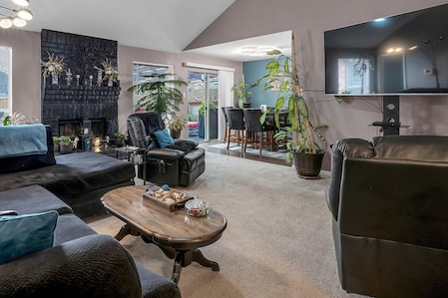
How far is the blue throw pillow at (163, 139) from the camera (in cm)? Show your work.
Opposite edges: (159, 129), (168, 147)
Physical span ~ 28.7 cm
Span in the image = sqrt((168 - 159)**2 + (147 - 129)**2) = 20 px
Focal length ~ 290 px
Distance = focal length * physical span / span in the image = 290 * 28.7 / 20 = 416.1 cm
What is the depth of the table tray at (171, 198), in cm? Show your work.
Opposite edges: (144, 190), (185, 205)
Physical span ~ 30.6 cm
Span in the image = sqrt((185 - 144)**2 + (205 - 190)**2) = 44 px
Distance = focal length * physical span / span in the image = 290 * 30.6 / 44 = 201.7 cm
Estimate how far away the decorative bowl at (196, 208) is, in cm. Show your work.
Opposite edges: (184, 207), (208, 207)
Physical span ~ 16.2 cm
Span in the image = 208 - 184 = 24 px
Distance = focal length * physical span / span in the image = 290 * 16.2 / 24 = 195.8 cm
